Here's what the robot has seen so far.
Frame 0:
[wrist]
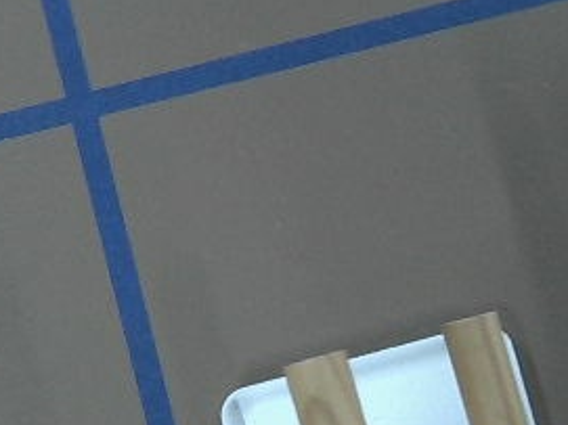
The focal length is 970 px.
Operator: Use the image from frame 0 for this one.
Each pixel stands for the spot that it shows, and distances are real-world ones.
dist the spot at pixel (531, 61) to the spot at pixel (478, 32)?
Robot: Taking depth into account, the spot at pixel (531, 61) and the spot at pixel (478, 32) are 0.8 in apart.
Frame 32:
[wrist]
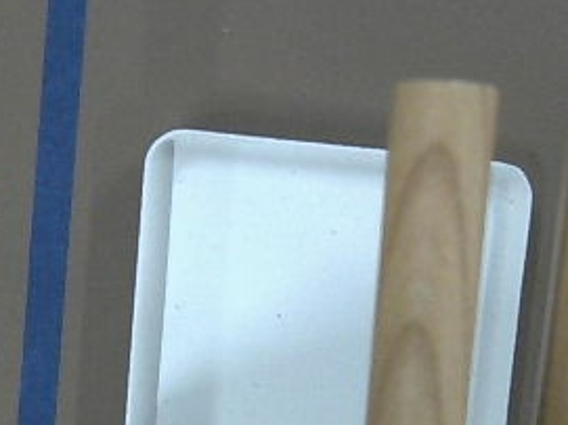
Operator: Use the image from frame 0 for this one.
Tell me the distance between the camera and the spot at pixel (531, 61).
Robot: The range from the camera to the spot at pixel (531, 61) is 13.9 in.
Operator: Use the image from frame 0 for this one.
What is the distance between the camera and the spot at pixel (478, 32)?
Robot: Looking through the camera, the spot at pixel (478, 32) is about 14.0 in away.
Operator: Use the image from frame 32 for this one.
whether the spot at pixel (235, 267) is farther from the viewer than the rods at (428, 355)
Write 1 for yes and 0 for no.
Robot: 1
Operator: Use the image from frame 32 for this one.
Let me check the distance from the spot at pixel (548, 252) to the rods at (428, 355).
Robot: Between the spot at pixel (548, 252) and the rods at (428, 355), the distance is 5.2 in.
